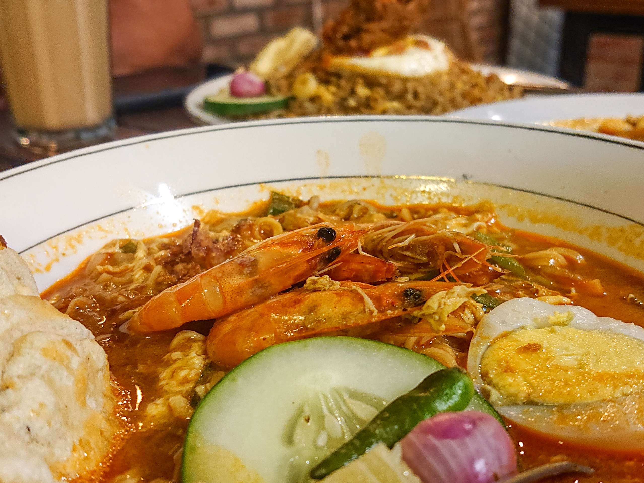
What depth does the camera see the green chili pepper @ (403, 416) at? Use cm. 17.4 cm.
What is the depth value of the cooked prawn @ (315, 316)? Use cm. 22.4 cm.
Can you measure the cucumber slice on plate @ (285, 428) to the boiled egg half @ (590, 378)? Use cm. 6.9 cm.
